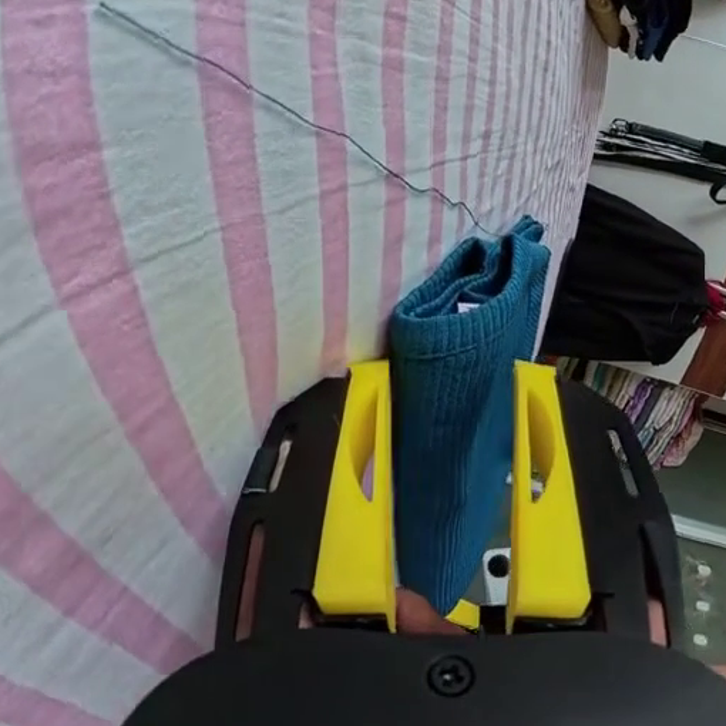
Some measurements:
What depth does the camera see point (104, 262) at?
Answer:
approx. 0.07 m
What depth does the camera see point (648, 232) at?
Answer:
approx. 1.22 m
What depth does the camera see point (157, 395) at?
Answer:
approx. 0.09 m
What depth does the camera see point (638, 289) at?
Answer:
approx. 1.35 m
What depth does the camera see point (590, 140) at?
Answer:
approx. 0.71 m
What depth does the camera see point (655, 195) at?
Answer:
approx. 1.24 m
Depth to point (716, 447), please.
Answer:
approx. 1.91 m
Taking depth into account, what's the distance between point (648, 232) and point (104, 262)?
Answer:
approx. 1.68 m
